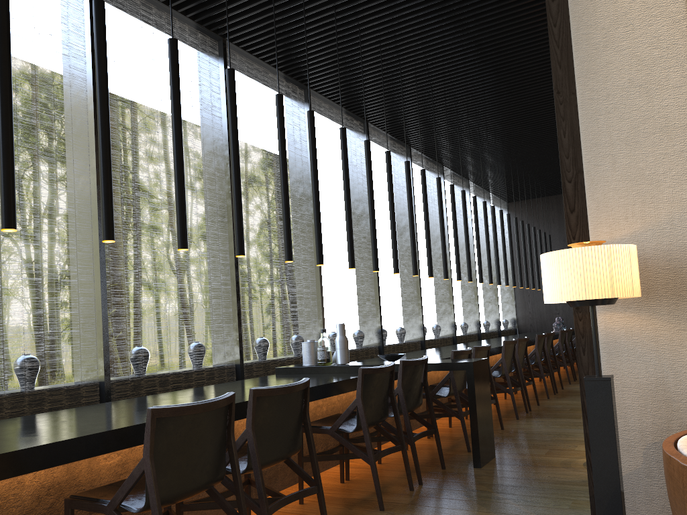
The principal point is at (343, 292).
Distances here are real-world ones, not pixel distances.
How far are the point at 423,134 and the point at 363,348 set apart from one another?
3553 millimetres

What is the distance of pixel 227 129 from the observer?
18.7ft

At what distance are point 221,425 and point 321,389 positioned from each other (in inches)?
59.2

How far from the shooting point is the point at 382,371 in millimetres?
3609

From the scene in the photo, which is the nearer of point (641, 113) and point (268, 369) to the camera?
point (641, 113)

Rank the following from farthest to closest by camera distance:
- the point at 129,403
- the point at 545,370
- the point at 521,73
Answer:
the point at 545,370 → the point at 521,73 → the point at 129,403

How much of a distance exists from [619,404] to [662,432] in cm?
20

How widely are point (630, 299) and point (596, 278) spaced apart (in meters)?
0.49

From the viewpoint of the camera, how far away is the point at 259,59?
6217 mm

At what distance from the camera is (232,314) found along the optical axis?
18.5 feet

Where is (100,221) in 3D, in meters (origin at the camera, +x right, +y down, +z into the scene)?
(-1.79, -0.52, 4.36)

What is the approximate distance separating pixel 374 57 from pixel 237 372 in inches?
144

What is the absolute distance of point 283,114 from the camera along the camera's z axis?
4.44 metres

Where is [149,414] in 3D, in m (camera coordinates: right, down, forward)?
(-0.69, 0.44, 2.12)

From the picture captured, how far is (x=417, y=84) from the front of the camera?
283 inches

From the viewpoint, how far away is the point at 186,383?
505cm

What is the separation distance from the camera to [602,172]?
2.74 meters

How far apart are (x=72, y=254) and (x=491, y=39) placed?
458 centimetres

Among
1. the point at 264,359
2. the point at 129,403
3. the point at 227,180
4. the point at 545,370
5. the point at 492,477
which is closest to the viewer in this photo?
the point at 129,403

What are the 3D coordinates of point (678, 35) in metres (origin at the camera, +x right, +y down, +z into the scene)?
(1.46, -1.13, 2.60)

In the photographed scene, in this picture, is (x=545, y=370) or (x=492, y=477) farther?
(x=545, y=370)

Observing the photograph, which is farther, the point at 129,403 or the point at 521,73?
the point at 521,73

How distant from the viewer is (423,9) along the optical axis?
5.49 metres
